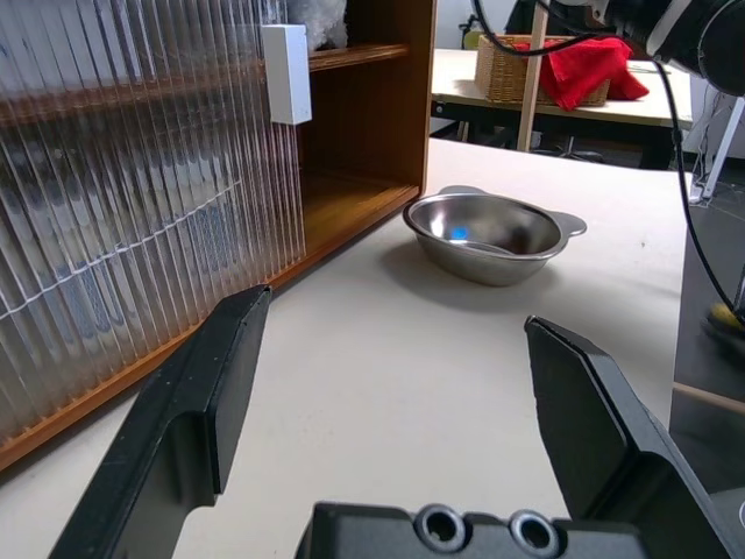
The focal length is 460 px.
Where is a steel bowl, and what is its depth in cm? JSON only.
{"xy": [490, 239], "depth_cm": 43.1}
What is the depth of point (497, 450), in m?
0.229
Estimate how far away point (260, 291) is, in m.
0.101
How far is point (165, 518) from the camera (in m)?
0.067
